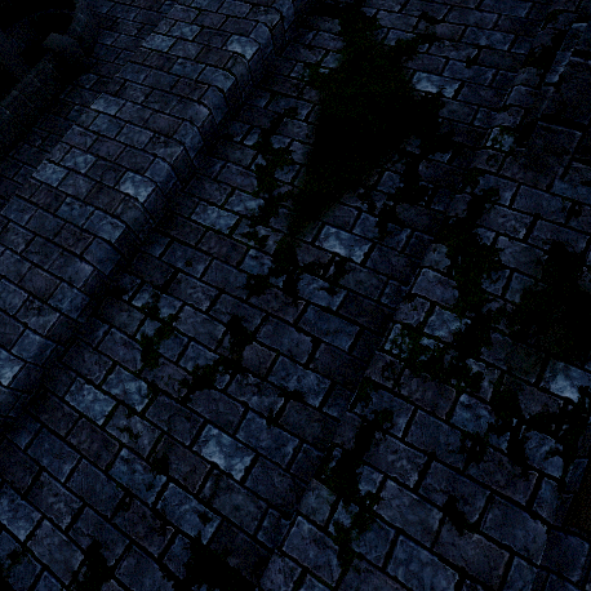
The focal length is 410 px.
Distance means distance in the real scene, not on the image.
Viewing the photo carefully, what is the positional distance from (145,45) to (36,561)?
3.91 meters

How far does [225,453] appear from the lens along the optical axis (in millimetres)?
2396

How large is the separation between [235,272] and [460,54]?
2.50 m

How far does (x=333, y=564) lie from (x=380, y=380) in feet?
2.91

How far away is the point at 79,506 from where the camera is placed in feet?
7.71

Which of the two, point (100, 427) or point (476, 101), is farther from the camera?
point (476, 101)

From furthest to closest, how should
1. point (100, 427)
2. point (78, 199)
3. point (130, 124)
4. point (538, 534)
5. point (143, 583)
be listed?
point (130, 124), point (78, 199), point (100, 427), point (143, 583), point (538, 534)

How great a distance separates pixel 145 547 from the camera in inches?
88.0

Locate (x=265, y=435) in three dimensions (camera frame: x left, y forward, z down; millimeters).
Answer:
(191, 2417, 827)

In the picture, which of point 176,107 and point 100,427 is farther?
point 176,107

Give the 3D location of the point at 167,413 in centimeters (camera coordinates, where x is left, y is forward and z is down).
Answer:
(82, 252, 74)

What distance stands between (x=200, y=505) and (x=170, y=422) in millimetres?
509

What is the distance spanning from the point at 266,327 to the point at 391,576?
1.46 meters

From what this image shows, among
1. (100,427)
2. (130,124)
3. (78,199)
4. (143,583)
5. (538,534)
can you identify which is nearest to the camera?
(538,534)

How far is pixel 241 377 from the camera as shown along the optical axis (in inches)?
101

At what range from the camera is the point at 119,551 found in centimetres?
224

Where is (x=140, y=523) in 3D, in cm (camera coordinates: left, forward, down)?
(90, 229, 131)

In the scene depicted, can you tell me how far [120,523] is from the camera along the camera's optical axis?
2.30 metres

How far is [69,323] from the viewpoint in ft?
8.87

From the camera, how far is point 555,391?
82.7 inches

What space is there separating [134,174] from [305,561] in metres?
2.65

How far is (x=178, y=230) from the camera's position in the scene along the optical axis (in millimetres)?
3054

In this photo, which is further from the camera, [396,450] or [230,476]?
[230,476]
